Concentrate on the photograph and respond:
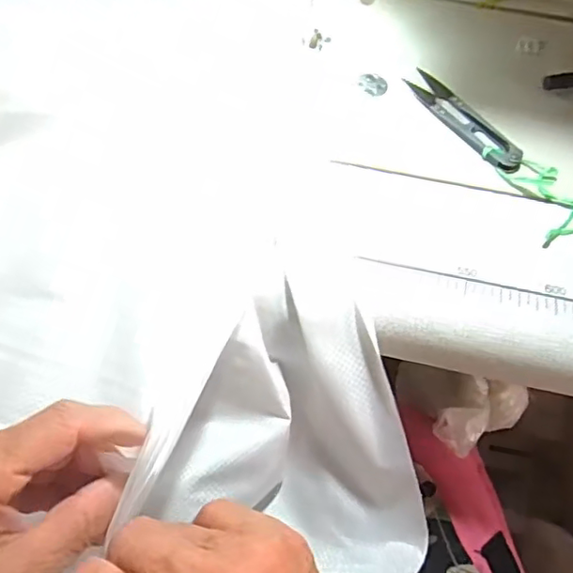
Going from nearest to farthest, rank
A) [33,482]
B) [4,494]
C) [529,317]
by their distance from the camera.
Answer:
[4,494] → [33,482] → [529,317]

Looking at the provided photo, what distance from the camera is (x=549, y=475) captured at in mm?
847

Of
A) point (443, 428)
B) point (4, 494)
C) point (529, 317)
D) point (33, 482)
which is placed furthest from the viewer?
point (443, 428)

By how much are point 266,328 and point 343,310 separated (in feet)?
0.149

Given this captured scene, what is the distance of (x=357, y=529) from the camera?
0.351 m

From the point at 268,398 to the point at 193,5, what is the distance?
0.265 metres

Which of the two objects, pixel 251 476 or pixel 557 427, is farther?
pixel 557 427

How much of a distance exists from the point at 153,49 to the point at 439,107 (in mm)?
190

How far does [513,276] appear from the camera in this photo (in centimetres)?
32.4

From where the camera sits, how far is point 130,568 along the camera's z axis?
0.192 metres

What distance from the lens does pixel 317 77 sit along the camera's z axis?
0.397m

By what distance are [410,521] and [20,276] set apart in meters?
0.253

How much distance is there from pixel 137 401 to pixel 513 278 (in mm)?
212

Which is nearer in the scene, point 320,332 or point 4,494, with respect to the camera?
point 4,494

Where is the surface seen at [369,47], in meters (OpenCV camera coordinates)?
(0.058, -0.167, 0.404)

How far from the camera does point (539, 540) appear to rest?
81.2cm

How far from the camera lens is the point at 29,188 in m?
0.308

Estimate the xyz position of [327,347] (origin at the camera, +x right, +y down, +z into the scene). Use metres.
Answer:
(0.023, 0.034, 0.321)

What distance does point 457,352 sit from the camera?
0.324 m

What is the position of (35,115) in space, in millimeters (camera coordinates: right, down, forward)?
(-139, -95, 320)

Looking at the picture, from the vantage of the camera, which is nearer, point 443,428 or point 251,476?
point 251,476

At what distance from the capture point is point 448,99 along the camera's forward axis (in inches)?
15.18

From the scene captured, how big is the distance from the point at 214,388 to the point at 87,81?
0.197 meters
